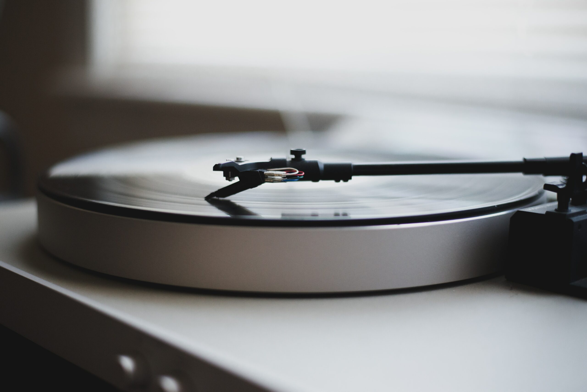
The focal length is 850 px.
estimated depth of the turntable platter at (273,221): 47.3 centimetres
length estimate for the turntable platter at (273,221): 29.5 centimetres
